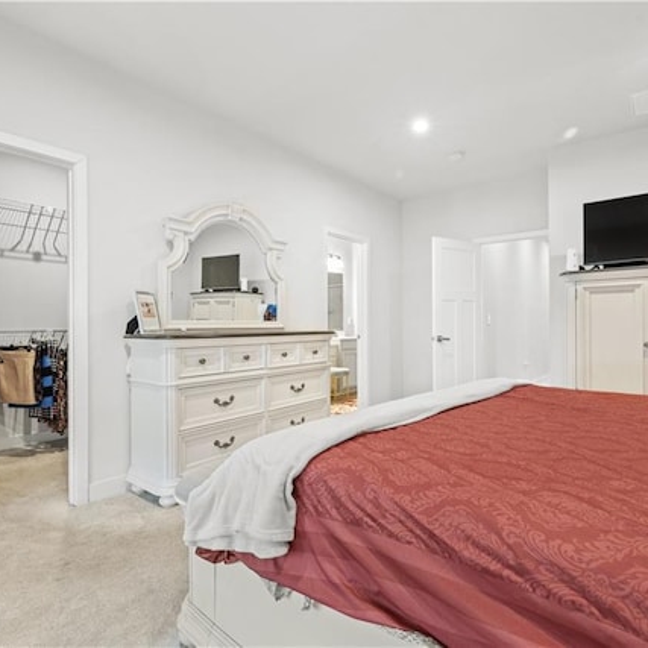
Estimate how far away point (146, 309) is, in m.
2.697
